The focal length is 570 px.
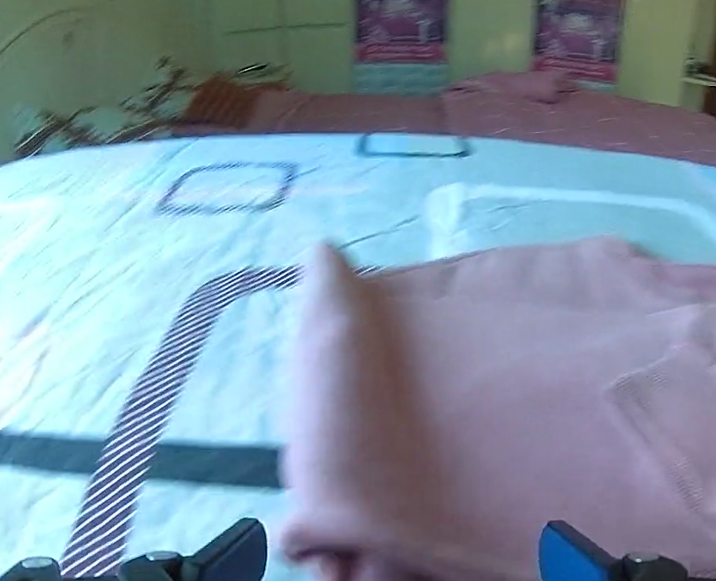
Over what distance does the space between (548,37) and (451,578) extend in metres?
2.49

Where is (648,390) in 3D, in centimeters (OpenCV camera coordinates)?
(13.3, 4.2, 23.6)

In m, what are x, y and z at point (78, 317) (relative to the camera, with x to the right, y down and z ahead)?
(-0.165, 0.010, 0.310)

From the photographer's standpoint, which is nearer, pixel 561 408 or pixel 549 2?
pixel 561 408

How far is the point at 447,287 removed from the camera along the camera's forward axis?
0.32 m

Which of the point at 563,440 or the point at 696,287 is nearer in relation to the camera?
the point at 563,440

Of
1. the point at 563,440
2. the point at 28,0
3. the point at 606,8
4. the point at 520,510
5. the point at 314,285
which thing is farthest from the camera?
the point at 606,8

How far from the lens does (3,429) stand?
0.760 feet

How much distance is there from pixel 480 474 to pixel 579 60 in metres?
2.48

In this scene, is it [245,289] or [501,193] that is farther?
[501,193]

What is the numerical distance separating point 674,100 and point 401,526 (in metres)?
2.73

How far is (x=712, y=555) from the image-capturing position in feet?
0.53

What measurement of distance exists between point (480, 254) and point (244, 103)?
1.54 meters

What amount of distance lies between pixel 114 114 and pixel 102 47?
335mm

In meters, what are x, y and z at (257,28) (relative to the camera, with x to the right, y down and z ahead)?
(-0.447, -1.154, 2.287)

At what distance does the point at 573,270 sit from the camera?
33.1 centimetres

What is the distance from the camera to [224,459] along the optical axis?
8.63 inches

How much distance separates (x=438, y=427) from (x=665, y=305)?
0.568 feet

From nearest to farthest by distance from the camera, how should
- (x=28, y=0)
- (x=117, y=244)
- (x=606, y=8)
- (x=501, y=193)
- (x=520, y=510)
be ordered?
1. (x=520, y=510)
2. (x=117, y=244)
3. (x=501, y=193)
4. (x=28, y=0)
5. (x=606, y=8)

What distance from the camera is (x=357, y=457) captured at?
183mm

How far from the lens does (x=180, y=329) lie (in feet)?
0.98

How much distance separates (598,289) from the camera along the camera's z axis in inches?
12.39

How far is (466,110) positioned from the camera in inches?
61.82
